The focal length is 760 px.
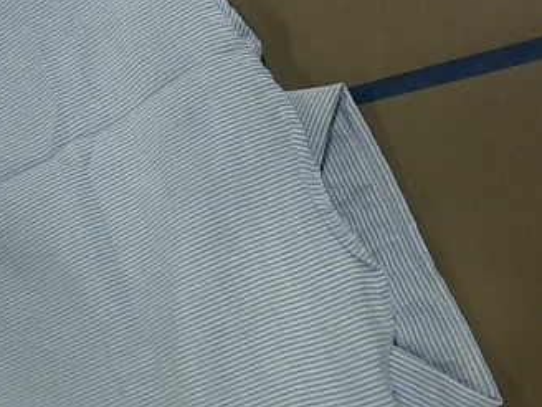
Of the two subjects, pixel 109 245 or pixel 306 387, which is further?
pixel 109 245

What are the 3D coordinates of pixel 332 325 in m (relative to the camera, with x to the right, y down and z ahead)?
(0.028, 0.055, 0.351)

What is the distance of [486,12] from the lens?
35.7 cm

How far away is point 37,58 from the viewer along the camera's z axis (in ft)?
1.442

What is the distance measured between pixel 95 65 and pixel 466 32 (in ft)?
0.659

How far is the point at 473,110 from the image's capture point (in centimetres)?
35.6

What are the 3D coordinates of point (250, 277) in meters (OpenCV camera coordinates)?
(-0.010, 0.035, 0.367)

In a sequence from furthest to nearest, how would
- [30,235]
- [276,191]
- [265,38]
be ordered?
1. [30,235]
2. [265,38]
3. [276,191]

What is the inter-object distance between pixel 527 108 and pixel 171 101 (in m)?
0.175

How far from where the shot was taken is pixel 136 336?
0.395 metres

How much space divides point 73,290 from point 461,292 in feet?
0.669

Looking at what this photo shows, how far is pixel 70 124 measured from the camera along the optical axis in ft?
1.395

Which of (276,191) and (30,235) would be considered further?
(30,235)

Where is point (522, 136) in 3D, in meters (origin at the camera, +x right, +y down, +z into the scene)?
(0.113, -0.030, 0.348)

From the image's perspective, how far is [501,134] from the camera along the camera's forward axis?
1.151 feet

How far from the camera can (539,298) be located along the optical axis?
340 mm

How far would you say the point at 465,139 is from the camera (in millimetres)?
356

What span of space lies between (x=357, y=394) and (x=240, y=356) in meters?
0.058

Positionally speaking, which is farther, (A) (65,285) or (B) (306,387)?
(A) (65,285)

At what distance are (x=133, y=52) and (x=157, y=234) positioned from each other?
0.336 ft

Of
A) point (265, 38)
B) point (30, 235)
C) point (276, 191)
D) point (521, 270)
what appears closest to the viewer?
point (521, 270)

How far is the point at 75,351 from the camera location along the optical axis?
1.349 ft

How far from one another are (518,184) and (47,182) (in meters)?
0.248
